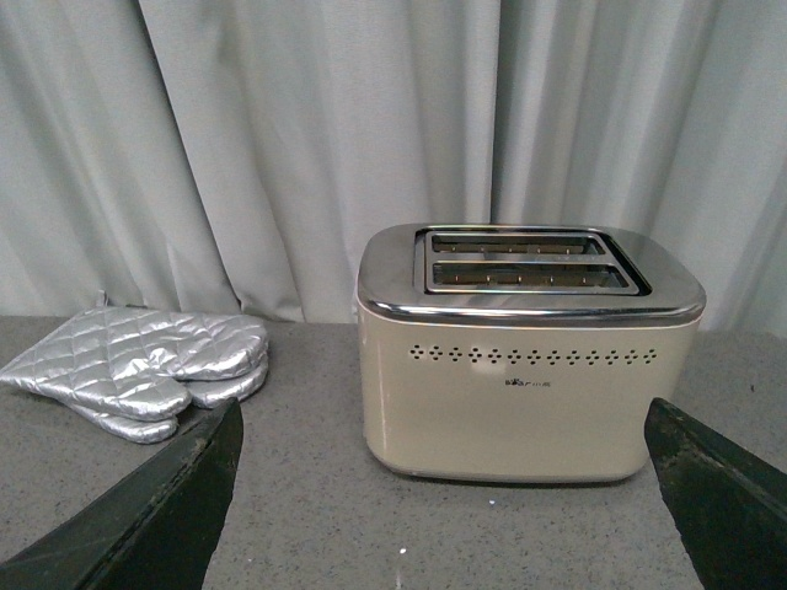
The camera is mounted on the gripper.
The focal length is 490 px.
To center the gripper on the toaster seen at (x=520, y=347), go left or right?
right
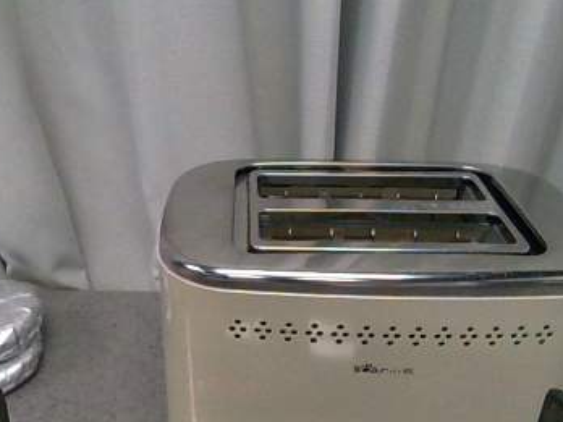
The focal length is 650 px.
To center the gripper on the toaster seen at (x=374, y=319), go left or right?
right
